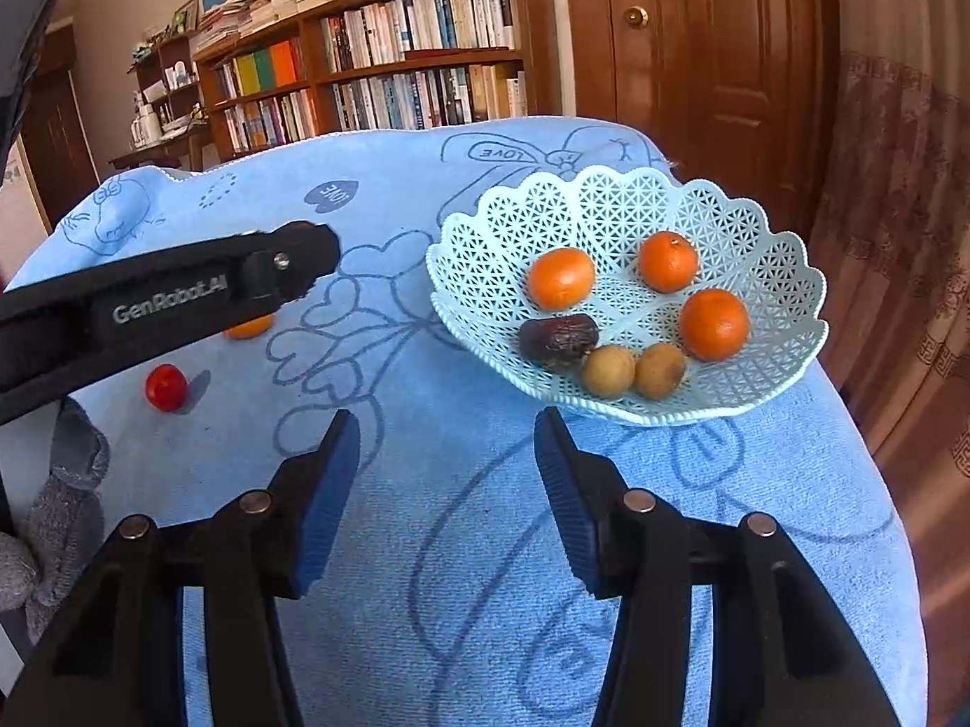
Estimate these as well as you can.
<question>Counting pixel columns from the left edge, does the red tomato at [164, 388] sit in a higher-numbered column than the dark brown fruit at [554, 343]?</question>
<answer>no</answer>
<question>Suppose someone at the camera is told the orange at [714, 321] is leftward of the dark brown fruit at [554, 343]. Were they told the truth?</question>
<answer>no</answer>
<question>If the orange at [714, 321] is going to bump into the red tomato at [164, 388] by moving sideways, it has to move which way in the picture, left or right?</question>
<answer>left</answer>
